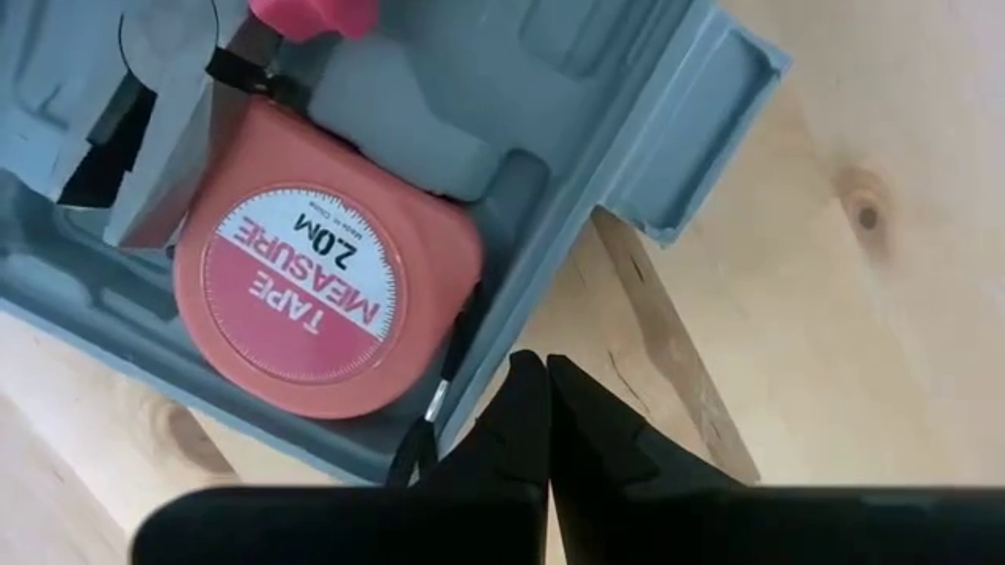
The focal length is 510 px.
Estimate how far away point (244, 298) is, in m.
0.112
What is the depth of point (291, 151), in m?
0.106
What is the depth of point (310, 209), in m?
0.108
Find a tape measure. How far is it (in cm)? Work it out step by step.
Location: (330, 258)
Edge pixels: (193, 208), (437, 347)
Apparent size = √((437 − 193)² + (347 − 208)²) = 281 px
Physical size ≈ 6.1 cm
Depth = focal length × physical size / apparent size = 510 × 6.1 / 281 = 11.1 cm
